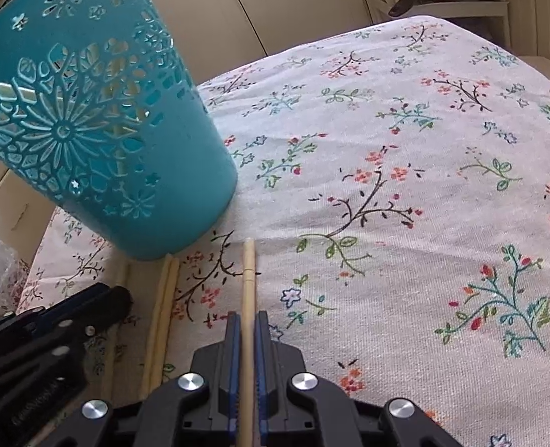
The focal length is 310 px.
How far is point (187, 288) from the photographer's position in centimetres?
15.6

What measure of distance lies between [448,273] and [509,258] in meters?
0.030

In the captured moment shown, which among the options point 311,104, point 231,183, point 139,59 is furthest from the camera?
point 311,104

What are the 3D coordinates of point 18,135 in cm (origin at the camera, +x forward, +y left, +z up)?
(9.2, 10.5, 4.0)

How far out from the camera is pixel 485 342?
0.087 m

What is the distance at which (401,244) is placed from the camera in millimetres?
127

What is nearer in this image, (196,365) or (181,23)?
(196,365)

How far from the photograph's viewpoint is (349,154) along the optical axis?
6.85 inches

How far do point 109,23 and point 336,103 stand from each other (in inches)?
6.43

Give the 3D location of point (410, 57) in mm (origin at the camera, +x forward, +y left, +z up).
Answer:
(222, -120, 145)

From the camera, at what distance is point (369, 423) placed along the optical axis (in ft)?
0.215

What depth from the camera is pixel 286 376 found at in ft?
0.269

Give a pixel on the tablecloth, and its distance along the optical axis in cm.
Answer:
(450, 212), 12.6 cm

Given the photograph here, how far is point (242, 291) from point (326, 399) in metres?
0.076

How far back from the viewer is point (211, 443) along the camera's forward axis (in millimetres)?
61

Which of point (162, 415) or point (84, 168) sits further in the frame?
point (84, 168)

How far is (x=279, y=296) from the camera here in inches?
5.23

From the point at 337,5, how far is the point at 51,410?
1.055 metres

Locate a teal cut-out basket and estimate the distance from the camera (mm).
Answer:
(89,147), 113 mm
